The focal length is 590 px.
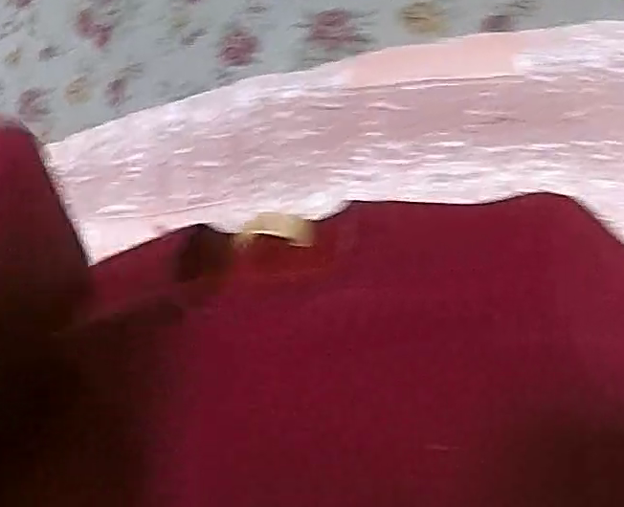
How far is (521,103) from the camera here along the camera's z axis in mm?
290

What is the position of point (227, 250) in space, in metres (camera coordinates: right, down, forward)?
(-0.050, -0.003, 0.350)

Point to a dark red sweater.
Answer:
[451,368]

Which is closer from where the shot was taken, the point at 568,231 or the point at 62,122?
the point at 568,231

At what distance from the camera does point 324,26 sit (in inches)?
14.05

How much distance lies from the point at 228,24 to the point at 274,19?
0.108ft

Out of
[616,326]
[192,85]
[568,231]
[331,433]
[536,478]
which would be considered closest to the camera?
[536,478]

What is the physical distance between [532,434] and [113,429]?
0.409 ft

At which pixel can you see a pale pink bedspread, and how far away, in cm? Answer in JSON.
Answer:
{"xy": [593, 120], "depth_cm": 28.0}

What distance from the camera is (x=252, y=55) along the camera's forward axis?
37.4cm

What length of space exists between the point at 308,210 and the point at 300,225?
2.1cm

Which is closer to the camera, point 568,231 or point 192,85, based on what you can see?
point 568,231

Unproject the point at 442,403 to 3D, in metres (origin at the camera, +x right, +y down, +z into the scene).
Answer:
(0.035, 0.041, 0.154)

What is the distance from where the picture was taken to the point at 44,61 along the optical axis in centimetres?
44.0

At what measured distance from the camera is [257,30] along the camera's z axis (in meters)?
0.372

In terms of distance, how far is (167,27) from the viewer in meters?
0.391

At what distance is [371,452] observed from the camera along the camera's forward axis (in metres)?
0.147

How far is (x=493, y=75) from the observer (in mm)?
289

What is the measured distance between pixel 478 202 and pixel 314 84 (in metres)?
0.114
